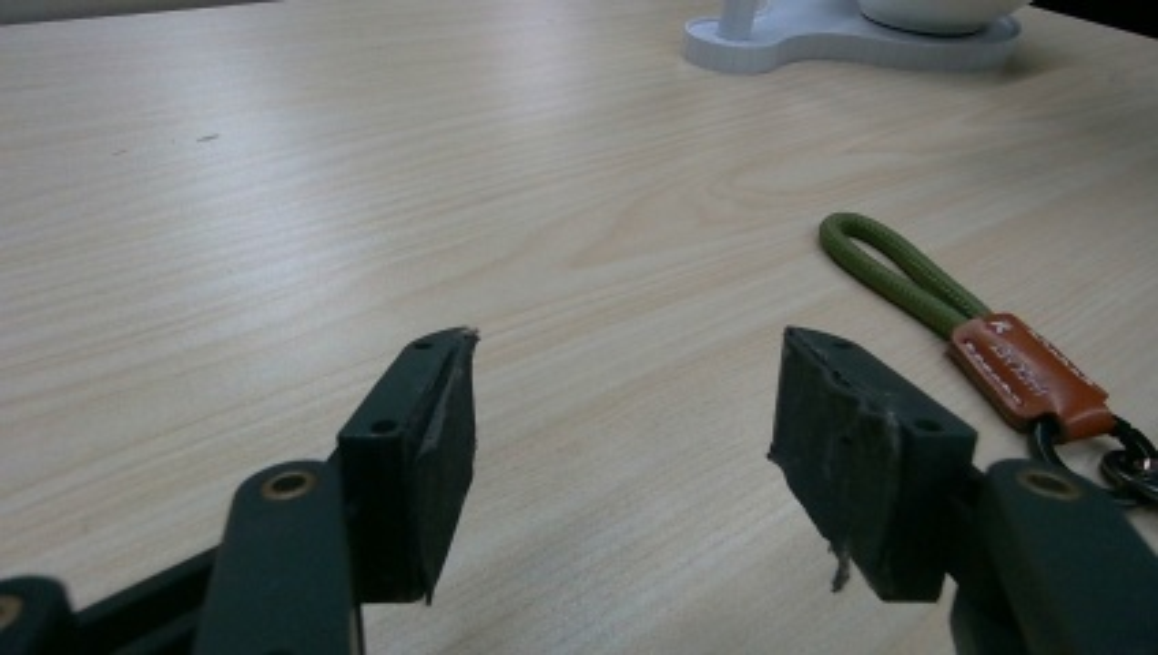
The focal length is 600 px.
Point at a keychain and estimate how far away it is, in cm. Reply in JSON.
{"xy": [1036, 388], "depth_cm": 15.4}
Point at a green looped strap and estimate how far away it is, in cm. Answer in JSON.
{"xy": [927, 293], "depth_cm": 18.7}
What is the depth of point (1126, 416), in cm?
16.4
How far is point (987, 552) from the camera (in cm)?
6.2
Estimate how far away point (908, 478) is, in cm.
6.9
